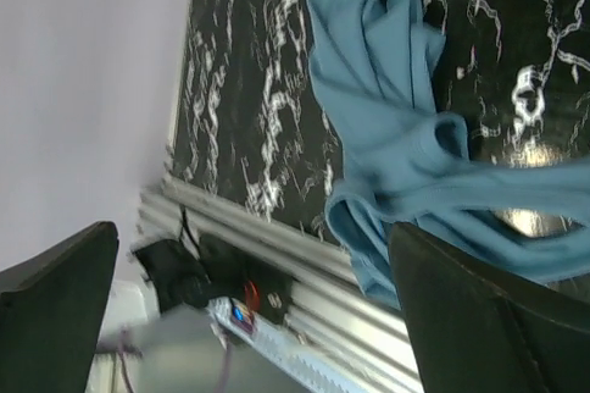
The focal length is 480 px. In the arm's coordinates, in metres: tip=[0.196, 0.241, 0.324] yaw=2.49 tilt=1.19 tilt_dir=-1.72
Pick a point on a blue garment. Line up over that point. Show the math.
Blue garment: pixel (411, 172)
Where the gripper would land: (564, 215)
Error right in the image ≈ -0.114 m
Error up in the image ≈ 0.036 m
Image right, in the arm's axes = (cos(yaw), sin(yaw)) = (cos(2.49), sin(2.49)) = (-0.795, 0.606)
Image up, in the arm's axes = (-sin(yaw), cos(yaw)) = (-0.606, -0.795)
Move = error right × image right + error up × image up = -0.114 × (-0.795, 0.606) + 0.036 × (-0.606, -0.795) = (0.069, -0.098) m
Target = tip + move = (0.196, 0.241) + (0.069, -0.098) = (0.265, 0.143) m
Length of the move = √(0.069² + (-0.098)²) = 0.120 m
Lined up to begin with (within 0.02 m)? 0.120 ≥ 0.02, so no
